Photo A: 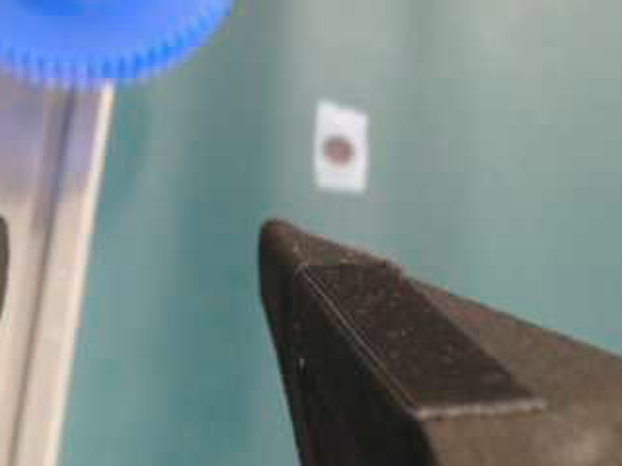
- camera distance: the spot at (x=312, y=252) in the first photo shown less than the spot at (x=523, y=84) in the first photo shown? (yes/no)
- yes
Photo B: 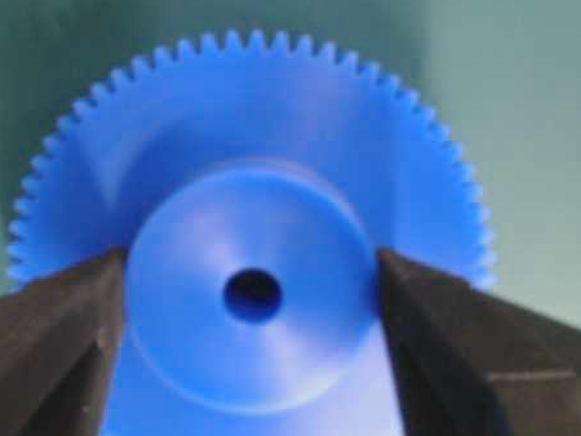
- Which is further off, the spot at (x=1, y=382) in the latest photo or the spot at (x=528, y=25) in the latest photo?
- The spot at (x=528, y=25) in the latest photo lies farther out.
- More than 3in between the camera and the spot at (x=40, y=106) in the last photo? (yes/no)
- yes
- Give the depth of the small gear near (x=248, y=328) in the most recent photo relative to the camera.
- The depth is 6.0in.
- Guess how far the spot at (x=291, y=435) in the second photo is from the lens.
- Its depth is about 6.6in.
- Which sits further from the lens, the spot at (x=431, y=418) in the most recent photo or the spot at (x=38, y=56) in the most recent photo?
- The spot at (x=38, y=56) in the most recent photo, by depth.
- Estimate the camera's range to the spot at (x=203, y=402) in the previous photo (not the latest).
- 16.6in from the camera.
